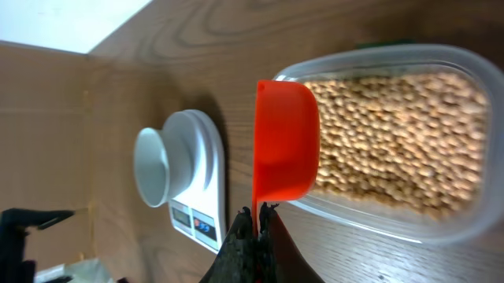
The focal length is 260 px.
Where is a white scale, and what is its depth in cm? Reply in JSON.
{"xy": [197, 204], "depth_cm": 41.3}
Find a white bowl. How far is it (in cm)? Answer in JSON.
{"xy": [168, 170], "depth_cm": 34.4}
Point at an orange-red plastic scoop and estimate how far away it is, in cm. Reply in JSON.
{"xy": [286, 134], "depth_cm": 9.7}
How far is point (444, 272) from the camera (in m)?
0.200
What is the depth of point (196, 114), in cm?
39.7
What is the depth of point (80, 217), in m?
1.012
